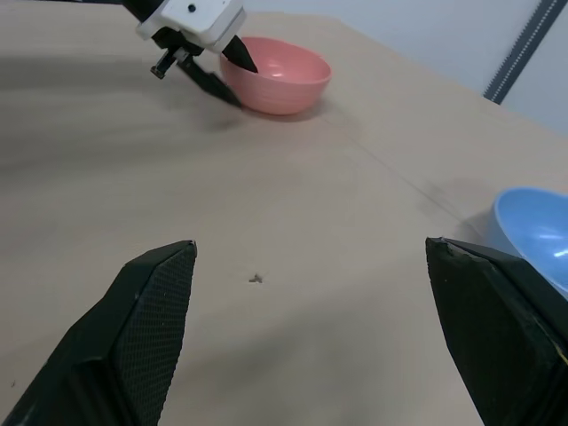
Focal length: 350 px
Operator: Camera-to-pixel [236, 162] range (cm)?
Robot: 30.6 cm.
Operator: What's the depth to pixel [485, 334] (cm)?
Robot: 7.1 cm.
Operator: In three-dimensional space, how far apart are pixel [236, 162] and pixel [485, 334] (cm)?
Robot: 25.7 cm.
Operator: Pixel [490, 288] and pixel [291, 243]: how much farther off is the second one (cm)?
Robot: 18.1 cm.
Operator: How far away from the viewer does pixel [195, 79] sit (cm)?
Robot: 32.7 cm.
